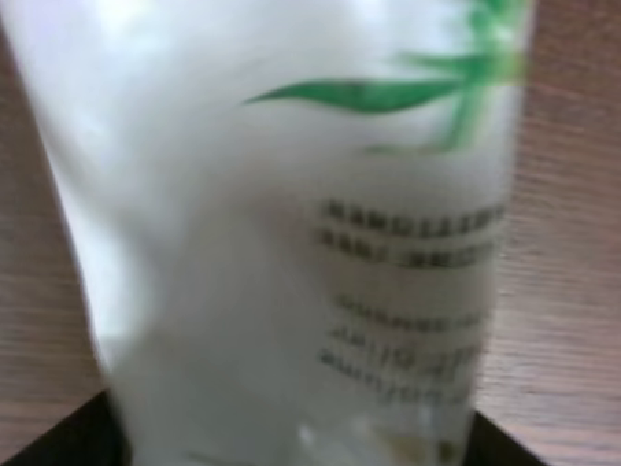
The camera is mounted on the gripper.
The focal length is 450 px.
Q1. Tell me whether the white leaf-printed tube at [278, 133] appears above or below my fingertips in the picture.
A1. above

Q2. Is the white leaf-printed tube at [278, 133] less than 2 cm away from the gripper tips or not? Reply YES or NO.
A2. NO

